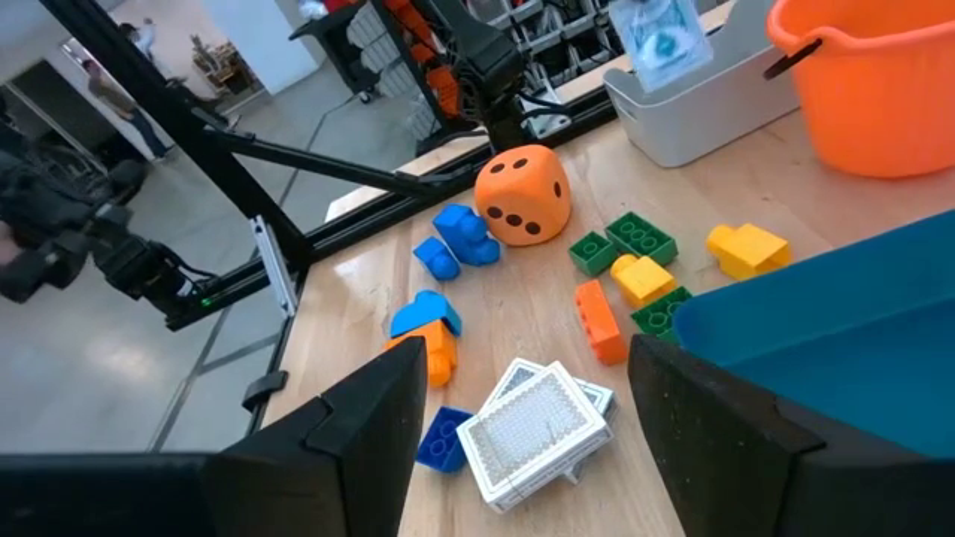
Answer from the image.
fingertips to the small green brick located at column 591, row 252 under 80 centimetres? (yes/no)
yes
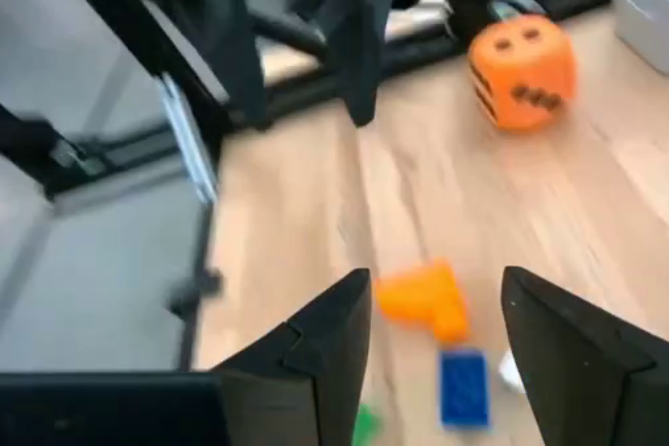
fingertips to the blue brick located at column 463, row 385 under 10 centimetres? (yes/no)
no
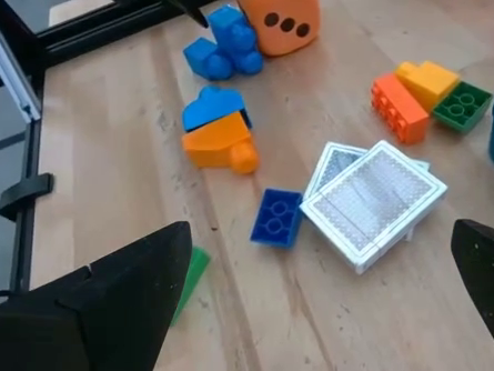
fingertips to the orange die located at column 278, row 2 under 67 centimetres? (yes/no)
yes
